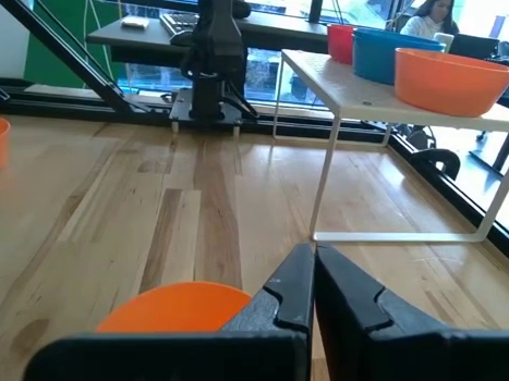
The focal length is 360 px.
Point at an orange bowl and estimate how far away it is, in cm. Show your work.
Pixel: (451, 85)
Opposite edges: (396, 74), (501, 94)
Span in pixels = √((501 - 396)² + (94 - 74)²) = 107 px
Actual span ≈ 10.2 cm
Distance = focal length × actual span / span in pixels = 360 × 10.2 / 107 = 34.3 cm
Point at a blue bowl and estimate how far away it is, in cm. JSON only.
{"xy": [376, 42], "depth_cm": 42.6}
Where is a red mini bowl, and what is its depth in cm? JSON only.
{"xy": [339, 33], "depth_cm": 54.7}
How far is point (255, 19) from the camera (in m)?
1.103
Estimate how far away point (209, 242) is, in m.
0.373
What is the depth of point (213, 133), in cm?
63.4
